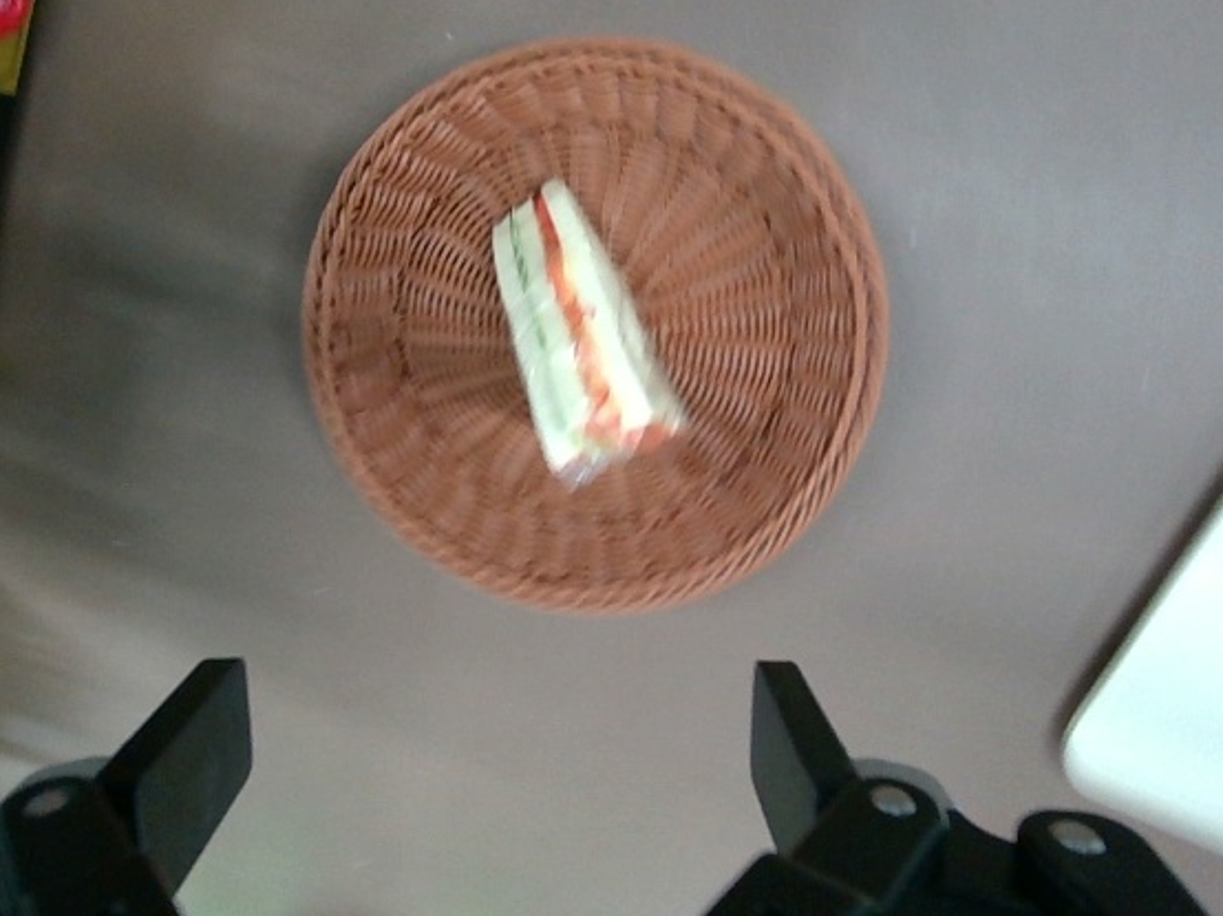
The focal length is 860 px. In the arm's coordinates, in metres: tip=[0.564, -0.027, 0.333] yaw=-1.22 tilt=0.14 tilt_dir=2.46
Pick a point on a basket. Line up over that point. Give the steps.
Basket: pixel (729, 219)
Going straight down, the gripper lands at: (596, 406)
Error right in the image ≈ 0.060 m
Error up in the image ≈ 0.075 m
Image right, in the arm's axes = (cos(yaw), sin(yaw)) = (cos(-1.22), sin(-1.22)) = (0.344, -0.939)
Image up, in the arm's axes = (-sin(yaw), cos(yaw)) = (0.939, 0.344)
Move = error right * image right + error up * image up = 0.060 * (0.344, -0.939) + 0.075 * (0.939, 0.344) = (0.091, -0.031) m
Target = tip + move = (0.564, -0.027) + (0.091, -0.031) = (0.655, -0.058) m
Length of the move = sqrt(0.091^2 + (-0.031)^2) = 0.096 m
Lined up before the move (within 0.02 m)? 0.096 >= 0.02, so no
